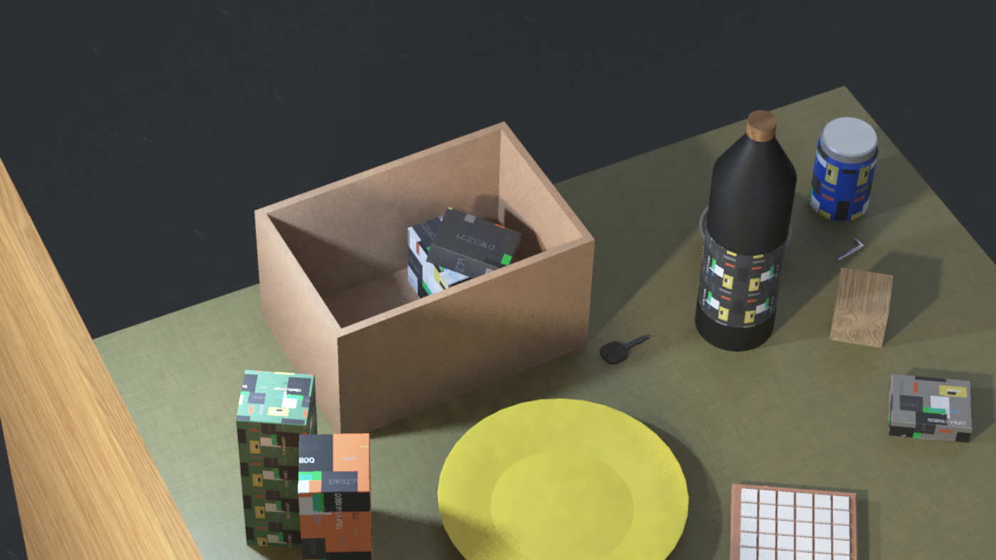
[request] Say the depth of the bottle at pixel (745, 239). Report lengths in m. Round it.
[reply] ~2.6 metres
[request] Say the depth of the spot at pixel (102, 476). Report lengths in m. Round it.
[reply] ~2.2 metres
[request] Say the depth of the hex key at pixel (851, 251). Report lengths in m. Round it.
[reply] ~2.9 metres
